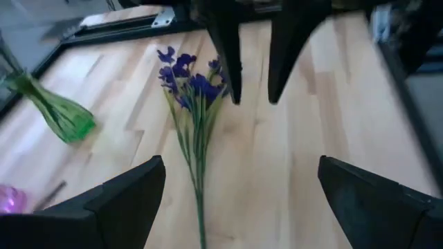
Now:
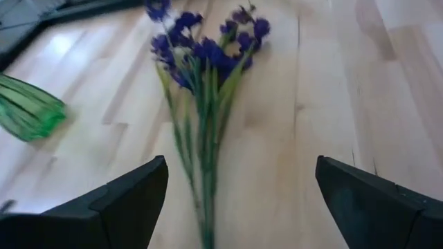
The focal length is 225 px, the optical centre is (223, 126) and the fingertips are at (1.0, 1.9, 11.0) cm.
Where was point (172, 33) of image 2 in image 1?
[175, 68]
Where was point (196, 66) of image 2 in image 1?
[192, 92]
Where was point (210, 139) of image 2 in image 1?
[201, 142]
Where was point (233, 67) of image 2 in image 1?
[217, 94]
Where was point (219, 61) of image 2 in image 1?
[207, 90]
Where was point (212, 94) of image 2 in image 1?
[202, 112]
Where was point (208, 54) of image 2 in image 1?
[200, 85]
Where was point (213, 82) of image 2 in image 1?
[203, 104]
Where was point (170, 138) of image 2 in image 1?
[175, 140]
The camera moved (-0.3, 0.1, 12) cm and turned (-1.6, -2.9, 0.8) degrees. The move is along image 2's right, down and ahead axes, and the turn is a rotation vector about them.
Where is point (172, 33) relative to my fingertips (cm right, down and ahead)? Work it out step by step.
Same point in image 1: (175, 68)
Lens distortion: small
Corrected for the turn = (175, 68) rotated by (1.6, 2.9, -0.8) degrees = (186, 62)
Shift in y = 62 - 33 = 29 px
Pixels from centre = 62 - 126 = -64 px
Depth = (focal length × move down - pixels from centre × move ahead) / shift = (225 × 0.1 - (-64) × 12) / 29 = (22.5 - (-768)) / 29 = 790.5 / 29 = 27.3 cm
Right of the camera = (x - centre x) × depth / focal length = (172 - 223) × 27.3 / 225 = -6.2 cm
Down from the camera = (y - centre y) × depth / focal length = (33 - 126) × 27.3 / 225 = -11.3 cm
Offset = (right, down, depth) - fingertips = (-6.2, -11.3, 27.3) - (1.0, 1.9, 11.0) = (-7.2, -13.2, 16.3) cm
Between the fingers? no
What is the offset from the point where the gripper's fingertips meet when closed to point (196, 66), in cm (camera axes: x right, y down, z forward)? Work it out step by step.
Same point in image 1: (192, 92)
Lens distortion: small
Corrected for the turn = (192, 92) rotated by (1.6, 2.9, -0.8) degrees = (203, 86)
Shift in y = 86 - 66 = 20 px
Pixels from centre = 86 - 126 = -40 px
Depth = (focal length × move down - pixels from centre × move ahead) / shift = (225 × 0.1 - (-40) × 12) / 20 = (22.5 - (-480)) / 20 = 502.5 / 20 = 25.1 cm
Right of the camera = (x - centre x) × depth / focal length = (196 - 223) × 25.1 / 225 = -3.0 cm
Down from the camera = (y - centre y) × depth / focal length = (66 - 126) × 25.1 / 225 = -6.7 cm
Offset = (right, down, depth) - fingertips = (-3.0, -6.7, 25.1) - (1.0, 1.9, 11.0) = (-4.0, -8.6, 14.1) cm
Between the fingers? no
